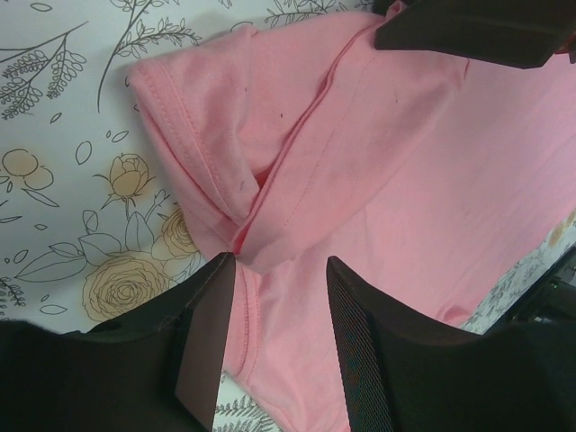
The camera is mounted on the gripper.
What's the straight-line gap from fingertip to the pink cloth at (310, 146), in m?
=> 0.06 meters
